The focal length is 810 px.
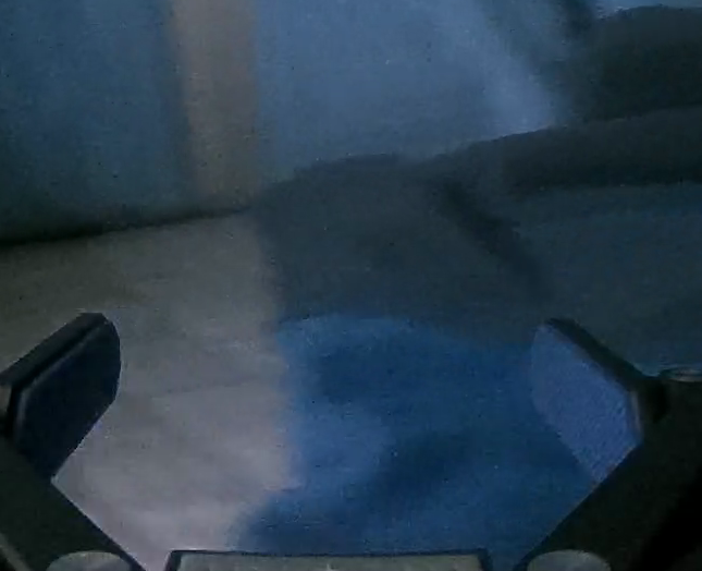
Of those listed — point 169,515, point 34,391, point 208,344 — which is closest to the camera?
point 34,391

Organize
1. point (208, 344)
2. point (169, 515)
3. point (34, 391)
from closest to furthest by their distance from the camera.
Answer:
point (34, 391), point (169, 515), point (208, 344)

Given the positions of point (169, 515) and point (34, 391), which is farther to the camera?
point (169, 515)

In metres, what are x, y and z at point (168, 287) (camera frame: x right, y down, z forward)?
(-0.085, 0.002, 0.372)

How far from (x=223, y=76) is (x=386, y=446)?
21.8 cm

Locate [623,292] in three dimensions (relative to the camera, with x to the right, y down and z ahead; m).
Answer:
(0.093, 0.004, 0.267)

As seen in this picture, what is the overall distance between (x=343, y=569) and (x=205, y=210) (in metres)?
0.348

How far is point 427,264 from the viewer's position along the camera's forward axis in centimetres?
28.1

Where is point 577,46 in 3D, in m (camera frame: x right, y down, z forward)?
(0.106, -0.109, 0.355)

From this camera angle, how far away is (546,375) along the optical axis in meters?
0.131

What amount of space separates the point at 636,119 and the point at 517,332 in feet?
0.406

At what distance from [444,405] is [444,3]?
0.715ft

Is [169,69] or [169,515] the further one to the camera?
[169,69]

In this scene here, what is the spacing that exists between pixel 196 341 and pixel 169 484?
77 mm

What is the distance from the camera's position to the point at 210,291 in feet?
1.205

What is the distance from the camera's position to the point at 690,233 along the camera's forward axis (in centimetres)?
27.7

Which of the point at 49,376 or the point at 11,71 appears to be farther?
the point at 11,71

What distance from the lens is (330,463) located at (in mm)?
215

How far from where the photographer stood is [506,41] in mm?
373

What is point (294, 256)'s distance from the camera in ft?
1.032

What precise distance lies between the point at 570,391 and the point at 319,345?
144 mm

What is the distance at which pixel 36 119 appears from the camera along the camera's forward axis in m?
0.357

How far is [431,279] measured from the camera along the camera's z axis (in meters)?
0.274
